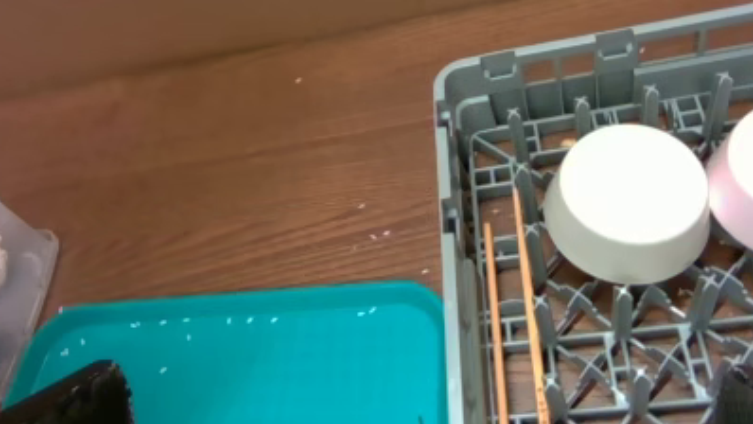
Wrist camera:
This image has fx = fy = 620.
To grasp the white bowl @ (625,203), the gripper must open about 11 cm.
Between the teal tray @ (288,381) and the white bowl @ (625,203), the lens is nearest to the white bowl.
